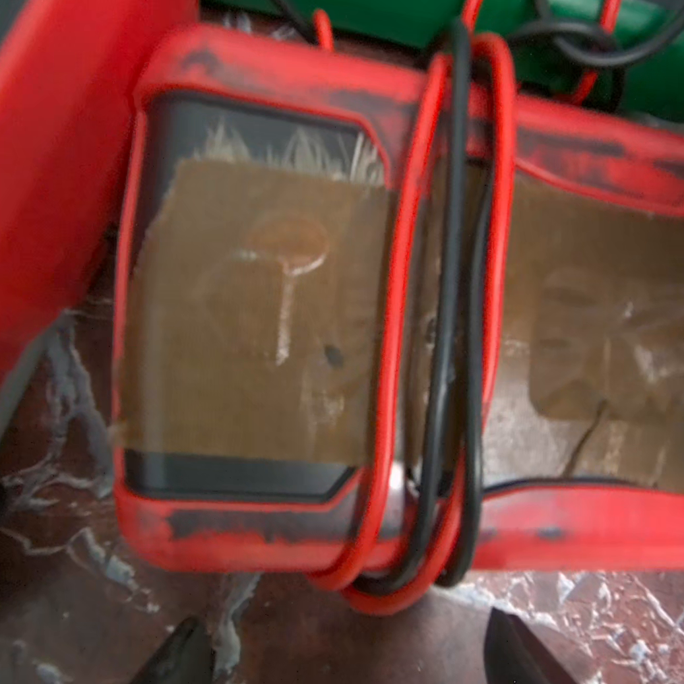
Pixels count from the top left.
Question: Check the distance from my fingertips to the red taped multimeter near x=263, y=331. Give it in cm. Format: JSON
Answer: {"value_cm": 6.5}

